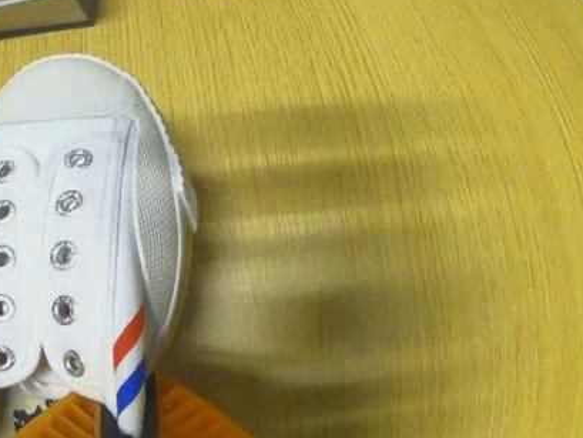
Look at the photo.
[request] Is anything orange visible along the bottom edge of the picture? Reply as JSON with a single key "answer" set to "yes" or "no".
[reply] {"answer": "yes"}
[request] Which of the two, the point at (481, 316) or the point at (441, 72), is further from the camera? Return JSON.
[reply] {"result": "point at (441, 72)"}
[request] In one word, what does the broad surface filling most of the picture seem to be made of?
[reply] Wood
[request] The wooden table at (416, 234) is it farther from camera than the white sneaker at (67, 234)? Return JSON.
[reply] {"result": true}
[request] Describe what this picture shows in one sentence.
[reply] A white sneaker without laces lies at the left on a yellowish wood-grain surface, with part of a gripper visible at the bottom.
